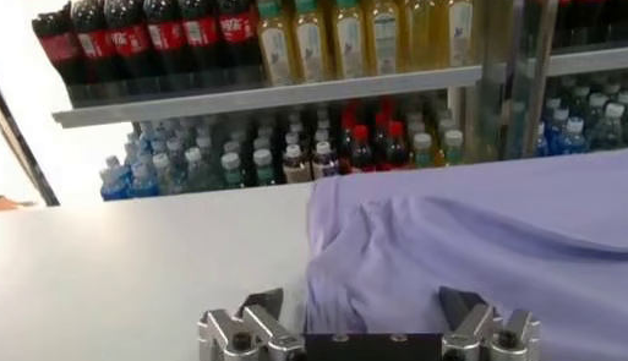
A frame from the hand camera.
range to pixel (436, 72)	79.2 cm
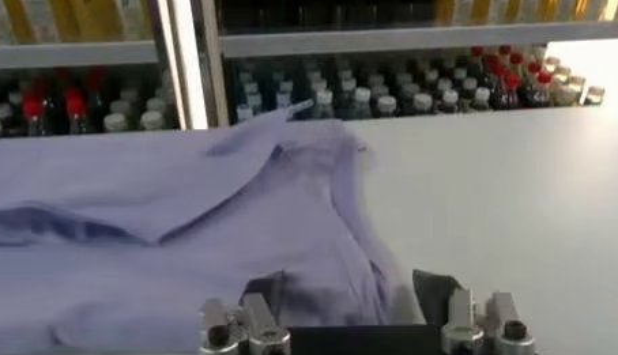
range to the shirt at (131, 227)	26.7 cm
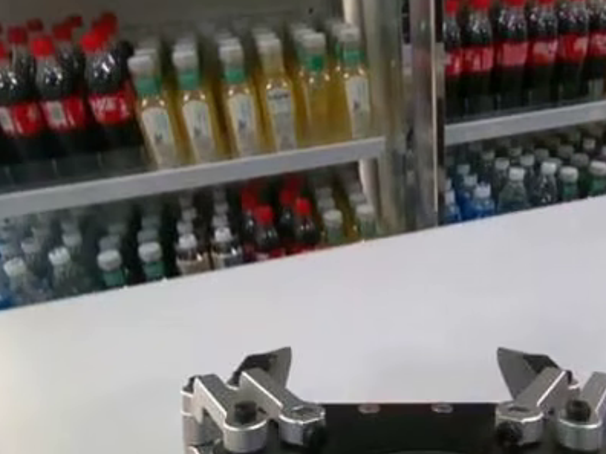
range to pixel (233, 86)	91.3 cm
